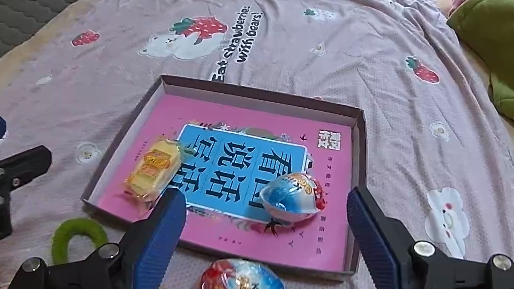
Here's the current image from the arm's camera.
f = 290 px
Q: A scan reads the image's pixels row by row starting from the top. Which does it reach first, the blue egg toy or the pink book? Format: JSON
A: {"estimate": "the pink book"}
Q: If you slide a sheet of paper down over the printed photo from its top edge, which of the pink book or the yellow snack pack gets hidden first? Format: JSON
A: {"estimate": "the pink book"}
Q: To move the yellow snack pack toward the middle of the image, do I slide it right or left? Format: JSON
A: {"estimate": "right"}
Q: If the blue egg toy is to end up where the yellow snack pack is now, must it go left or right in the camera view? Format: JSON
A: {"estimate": "left"}
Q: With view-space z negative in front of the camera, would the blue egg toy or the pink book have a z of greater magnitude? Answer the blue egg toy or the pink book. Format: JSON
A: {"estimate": "the pink book"}
